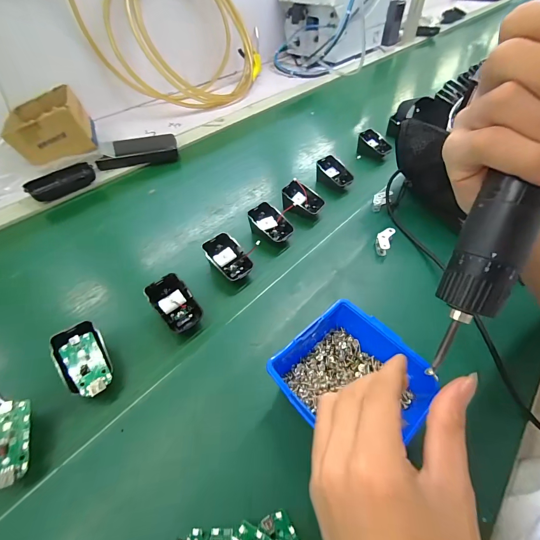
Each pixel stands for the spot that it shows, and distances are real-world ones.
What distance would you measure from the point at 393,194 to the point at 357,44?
0.861 meters

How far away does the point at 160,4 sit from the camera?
2.568 feet

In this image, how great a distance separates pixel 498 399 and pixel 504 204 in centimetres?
25.7

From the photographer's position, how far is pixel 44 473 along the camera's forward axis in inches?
10.20

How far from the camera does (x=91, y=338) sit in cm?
30.7

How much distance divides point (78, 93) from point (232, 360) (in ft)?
2.566

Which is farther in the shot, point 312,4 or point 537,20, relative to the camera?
point 312,4

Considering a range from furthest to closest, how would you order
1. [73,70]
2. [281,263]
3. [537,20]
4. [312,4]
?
1. [312,4]
2. [73,70]
3. [281,263]
4. [537,20]

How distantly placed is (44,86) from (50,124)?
0.237 meters

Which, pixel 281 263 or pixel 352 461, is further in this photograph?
pixel 281 263

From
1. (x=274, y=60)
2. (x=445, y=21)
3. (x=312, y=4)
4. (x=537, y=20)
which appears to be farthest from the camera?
(x=445, y=21)

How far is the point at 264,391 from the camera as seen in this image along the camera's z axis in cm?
29.5

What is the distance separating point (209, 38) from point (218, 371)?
3.481 feet

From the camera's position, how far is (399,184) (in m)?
0.497

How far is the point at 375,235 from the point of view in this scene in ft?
1.478

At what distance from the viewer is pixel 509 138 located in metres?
0.145

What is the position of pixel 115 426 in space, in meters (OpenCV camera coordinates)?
(-0.146, 0.148, 0.278)

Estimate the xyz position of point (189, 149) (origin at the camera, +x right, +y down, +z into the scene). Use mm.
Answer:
(-174, -261, 637)

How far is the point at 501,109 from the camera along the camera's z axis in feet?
0.476

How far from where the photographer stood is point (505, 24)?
0.151 metres

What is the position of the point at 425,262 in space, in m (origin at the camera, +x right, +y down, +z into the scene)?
(0.223, -0.010, 0.422)

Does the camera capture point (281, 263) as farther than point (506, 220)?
Yes

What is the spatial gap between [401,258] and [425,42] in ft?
4.378
